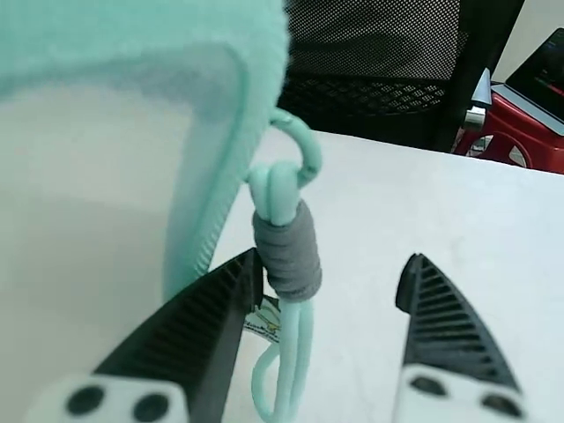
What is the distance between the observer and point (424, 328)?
9.2 centimetres

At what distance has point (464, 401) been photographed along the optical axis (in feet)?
0.237

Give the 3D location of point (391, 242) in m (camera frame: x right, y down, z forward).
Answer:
(0.074, 0.023, 0.290)

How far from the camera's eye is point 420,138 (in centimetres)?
64.8

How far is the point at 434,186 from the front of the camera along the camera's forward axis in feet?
1.117

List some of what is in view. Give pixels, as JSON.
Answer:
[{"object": "black mesh chair", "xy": [379, 63]}]

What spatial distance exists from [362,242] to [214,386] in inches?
8.22

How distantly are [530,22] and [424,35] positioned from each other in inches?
48.05

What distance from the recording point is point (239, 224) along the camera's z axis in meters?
0.291

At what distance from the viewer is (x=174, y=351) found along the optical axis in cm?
9.0

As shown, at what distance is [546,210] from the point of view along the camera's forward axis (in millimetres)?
332

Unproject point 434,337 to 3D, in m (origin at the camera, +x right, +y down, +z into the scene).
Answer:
(0.032, 0.028, 0.089)

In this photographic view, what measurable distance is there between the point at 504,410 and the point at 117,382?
73mm

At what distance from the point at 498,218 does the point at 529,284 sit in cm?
6.3

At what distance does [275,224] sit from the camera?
0.121 meters

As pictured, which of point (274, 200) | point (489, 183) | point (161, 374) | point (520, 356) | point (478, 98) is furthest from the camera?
point (478, 98)

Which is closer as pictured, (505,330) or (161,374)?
(161,374)

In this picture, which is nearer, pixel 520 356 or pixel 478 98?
pixel 520 356
